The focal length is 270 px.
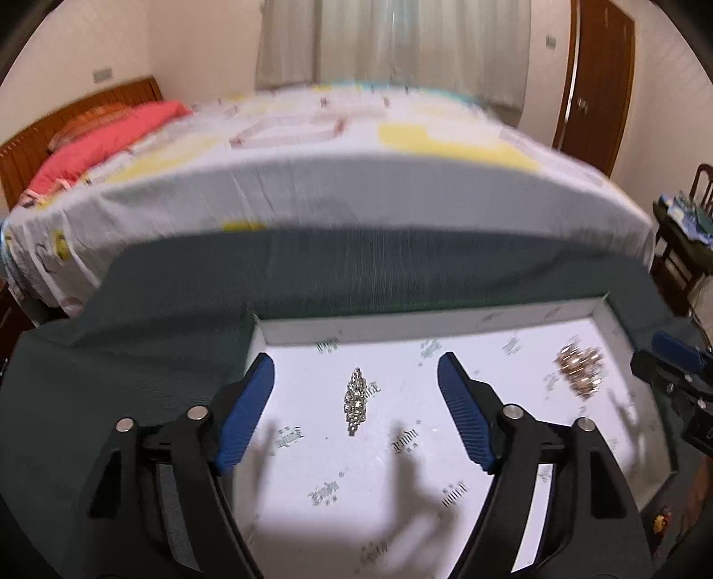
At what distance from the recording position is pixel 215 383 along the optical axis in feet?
0.584

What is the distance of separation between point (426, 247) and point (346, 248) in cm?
9.2

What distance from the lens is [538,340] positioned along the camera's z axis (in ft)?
0.655

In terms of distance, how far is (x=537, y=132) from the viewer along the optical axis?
1417mm

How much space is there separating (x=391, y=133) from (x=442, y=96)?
1265 millimetres

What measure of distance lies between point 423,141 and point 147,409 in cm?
46.1

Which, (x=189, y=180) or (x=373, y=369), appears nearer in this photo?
(x=373, y=369)

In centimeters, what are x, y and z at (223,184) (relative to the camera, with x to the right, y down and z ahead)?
(-18.7, -14.5, 33.3)

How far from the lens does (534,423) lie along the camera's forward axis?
0.063 m

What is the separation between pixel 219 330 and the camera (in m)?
0.217

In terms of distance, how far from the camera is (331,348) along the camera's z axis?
19.8 centimetres

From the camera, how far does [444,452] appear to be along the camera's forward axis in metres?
0.143

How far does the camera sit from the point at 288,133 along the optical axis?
437 millimetres

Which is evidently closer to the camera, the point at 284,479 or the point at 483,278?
the point at 284,479

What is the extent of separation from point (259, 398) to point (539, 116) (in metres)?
2.184

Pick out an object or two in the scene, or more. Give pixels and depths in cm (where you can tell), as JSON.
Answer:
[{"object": "wooden chair", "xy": [678, 234]}, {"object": "gold brooch", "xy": [579, 370], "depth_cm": 16.3}, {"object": "white shallow tray", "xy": [401, 328], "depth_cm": 19.5}]

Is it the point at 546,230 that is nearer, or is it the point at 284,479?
the point at 284,479

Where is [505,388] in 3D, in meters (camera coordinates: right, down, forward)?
(0.109, 0.074, 0.171)
